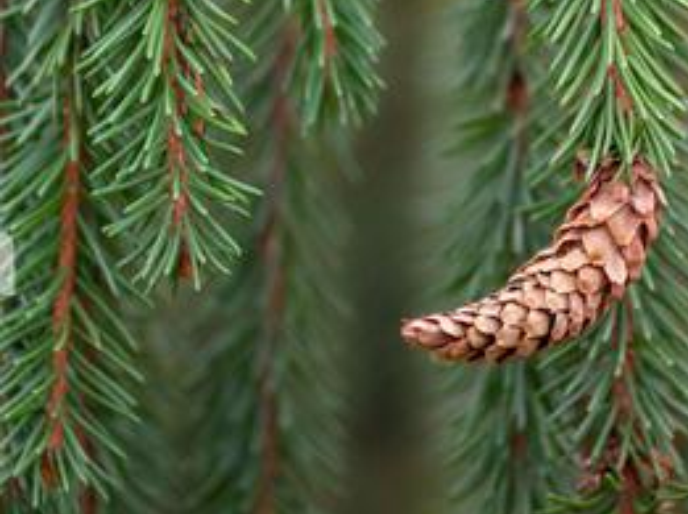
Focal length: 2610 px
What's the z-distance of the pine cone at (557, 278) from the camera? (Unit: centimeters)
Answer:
69.5
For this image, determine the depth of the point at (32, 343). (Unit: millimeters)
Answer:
754
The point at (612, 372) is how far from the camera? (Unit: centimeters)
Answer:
77.8
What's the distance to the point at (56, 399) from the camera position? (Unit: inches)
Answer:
29.4
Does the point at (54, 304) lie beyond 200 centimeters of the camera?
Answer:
No
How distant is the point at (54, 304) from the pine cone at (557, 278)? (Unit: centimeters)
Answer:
15.3
